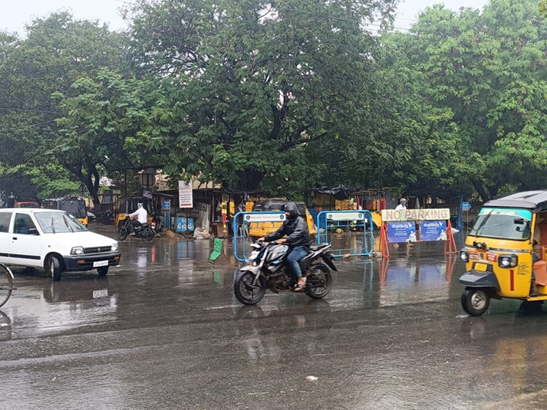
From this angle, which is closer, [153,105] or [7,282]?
[7,282]

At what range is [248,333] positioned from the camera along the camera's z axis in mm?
7358

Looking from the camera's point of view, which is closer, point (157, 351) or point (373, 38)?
point (157, 351)

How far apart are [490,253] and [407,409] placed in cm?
446

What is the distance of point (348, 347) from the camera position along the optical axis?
6740 mm

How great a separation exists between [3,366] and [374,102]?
72.5 ft

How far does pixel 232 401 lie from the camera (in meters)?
4.86

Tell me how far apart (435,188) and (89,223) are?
2095 cm

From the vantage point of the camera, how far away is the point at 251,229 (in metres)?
19.3

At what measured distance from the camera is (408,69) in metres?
30.7

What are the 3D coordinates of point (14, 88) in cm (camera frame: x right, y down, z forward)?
(-1688, -763, 3616)

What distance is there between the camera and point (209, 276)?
1306cm

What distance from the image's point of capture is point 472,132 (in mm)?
32470

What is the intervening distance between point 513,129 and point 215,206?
54.9 feet

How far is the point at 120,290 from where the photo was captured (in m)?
10.8

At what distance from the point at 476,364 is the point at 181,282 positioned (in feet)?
23.5

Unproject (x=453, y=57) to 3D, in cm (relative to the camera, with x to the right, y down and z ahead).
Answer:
(952, -783, 3132)

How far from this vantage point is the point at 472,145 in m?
33.0

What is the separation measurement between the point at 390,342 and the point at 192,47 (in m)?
21.6

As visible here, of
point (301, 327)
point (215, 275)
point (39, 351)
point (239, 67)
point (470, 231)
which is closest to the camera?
point (39, 351)

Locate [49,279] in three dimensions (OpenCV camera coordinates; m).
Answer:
(-4.87, 1.62, 12.10)

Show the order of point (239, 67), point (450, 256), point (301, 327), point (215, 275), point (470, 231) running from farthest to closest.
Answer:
point (239, 67), point (450, 256), point (215, 275), point (470, 231), point (301, 327)

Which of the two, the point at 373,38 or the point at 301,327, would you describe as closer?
the point at 301,327
